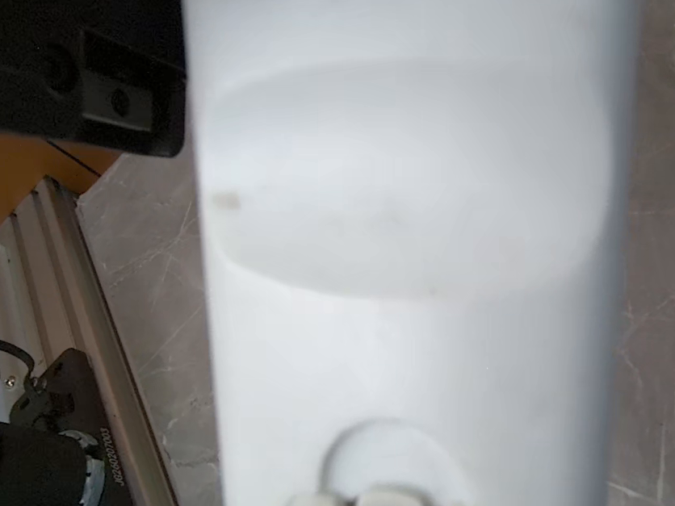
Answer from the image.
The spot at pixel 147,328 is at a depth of 40.7 cm.
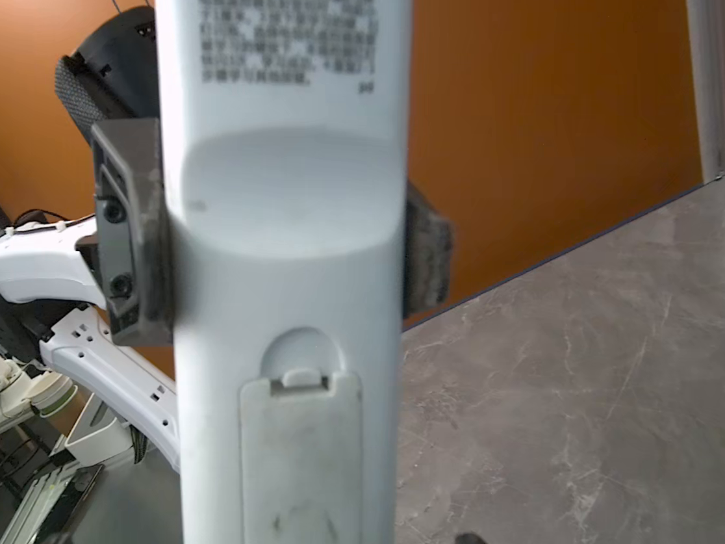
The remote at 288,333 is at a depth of 8.2 cm.
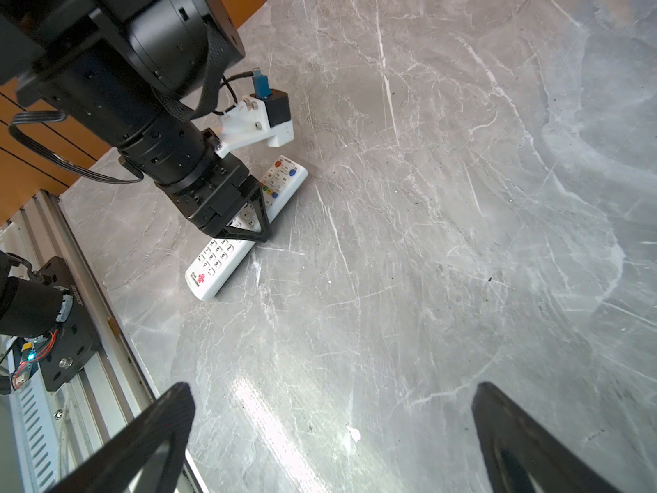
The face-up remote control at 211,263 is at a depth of 32.2 cm.
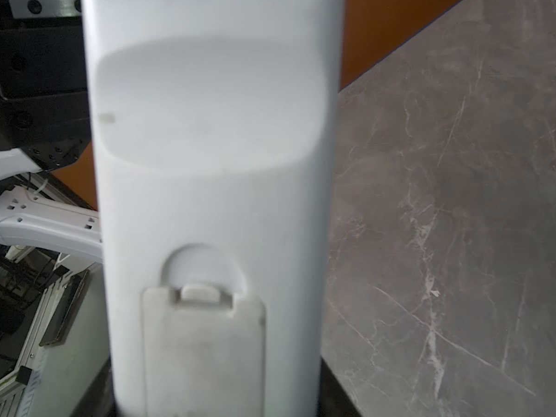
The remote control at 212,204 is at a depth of 5.4 cm.
